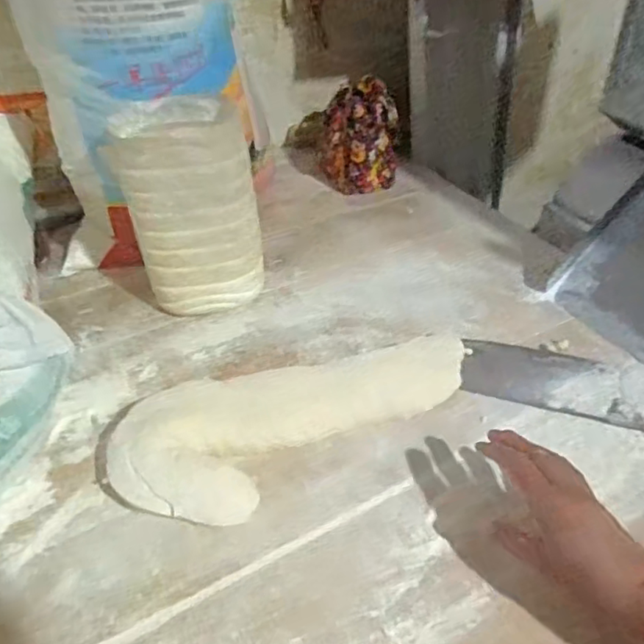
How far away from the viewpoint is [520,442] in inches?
19.10

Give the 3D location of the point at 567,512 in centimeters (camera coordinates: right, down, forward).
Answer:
(18.9, 14.7, 43.7)

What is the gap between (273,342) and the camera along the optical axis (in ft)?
2.350

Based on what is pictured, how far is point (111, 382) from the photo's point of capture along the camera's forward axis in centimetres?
67.5

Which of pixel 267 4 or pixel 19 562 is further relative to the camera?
pixel 267 4

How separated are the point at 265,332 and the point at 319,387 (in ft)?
0.482

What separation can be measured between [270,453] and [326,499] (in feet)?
0.238

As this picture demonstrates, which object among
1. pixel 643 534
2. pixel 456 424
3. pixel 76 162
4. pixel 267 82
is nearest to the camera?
pixel 643 534

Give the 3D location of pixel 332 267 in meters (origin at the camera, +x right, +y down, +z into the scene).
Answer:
(0.016, -0.079, 0.837)

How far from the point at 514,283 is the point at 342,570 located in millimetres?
467

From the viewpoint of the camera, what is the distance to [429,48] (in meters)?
1.017

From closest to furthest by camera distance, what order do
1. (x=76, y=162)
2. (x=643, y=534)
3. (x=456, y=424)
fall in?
(x=643, y=534), (x=456, y=424), (x=76, y=162)

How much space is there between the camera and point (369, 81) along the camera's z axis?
3.449 ft

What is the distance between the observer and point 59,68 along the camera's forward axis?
2.499 feet

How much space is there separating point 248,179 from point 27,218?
363 mm

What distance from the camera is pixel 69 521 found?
54.2 centimetres

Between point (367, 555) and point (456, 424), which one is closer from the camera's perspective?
point (367, 555)

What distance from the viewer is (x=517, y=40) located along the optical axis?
1.272 metres

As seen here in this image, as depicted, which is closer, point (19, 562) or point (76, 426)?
point (19, 562)

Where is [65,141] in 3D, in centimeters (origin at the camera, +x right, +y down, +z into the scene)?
(-35.5, -25.0, 82.3)

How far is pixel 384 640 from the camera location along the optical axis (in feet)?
1.469

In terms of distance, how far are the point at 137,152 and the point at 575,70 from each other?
123.2 cm

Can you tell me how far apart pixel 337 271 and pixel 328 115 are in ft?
1.328
